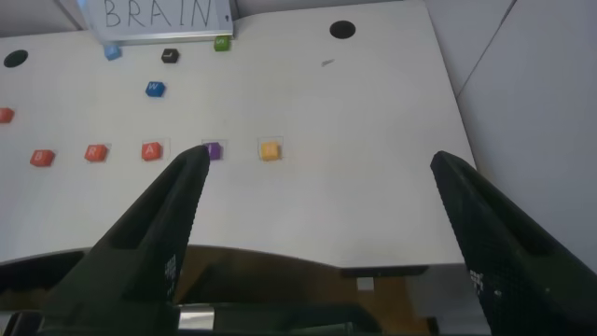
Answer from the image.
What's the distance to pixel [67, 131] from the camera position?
0.628 meters
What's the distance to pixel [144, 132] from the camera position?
0.610 meters
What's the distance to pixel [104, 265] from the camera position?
0.071 meters
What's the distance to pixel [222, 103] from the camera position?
0.626 meters
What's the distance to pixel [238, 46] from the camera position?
0.691 meters
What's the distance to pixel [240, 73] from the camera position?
0.656 meters
